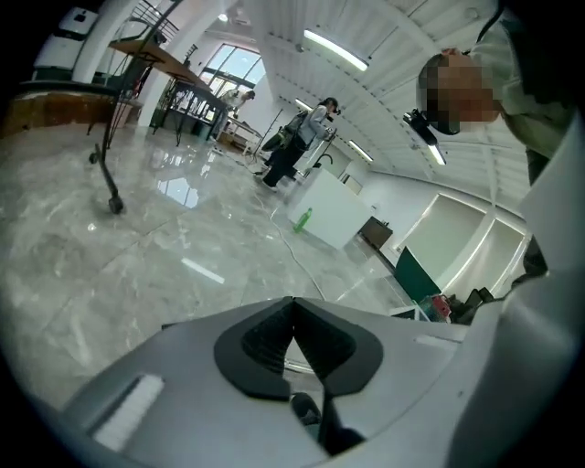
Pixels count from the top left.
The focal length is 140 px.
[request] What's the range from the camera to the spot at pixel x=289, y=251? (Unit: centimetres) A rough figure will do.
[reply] 84 centimetres.
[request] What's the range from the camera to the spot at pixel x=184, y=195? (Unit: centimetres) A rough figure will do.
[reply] 65 centimetres.
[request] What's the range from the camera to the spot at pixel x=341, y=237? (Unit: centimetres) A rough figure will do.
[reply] 139 centimetres.
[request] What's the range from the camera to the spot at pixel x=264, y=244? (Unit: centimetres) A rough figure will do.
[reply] 75 centimetres.
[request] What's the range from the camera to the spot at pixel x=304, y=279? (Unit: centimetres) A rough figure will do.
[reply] 70 centimetres.
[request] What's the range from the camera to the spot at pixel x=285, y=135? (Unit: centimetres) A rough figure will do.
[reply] 164 centimetres.
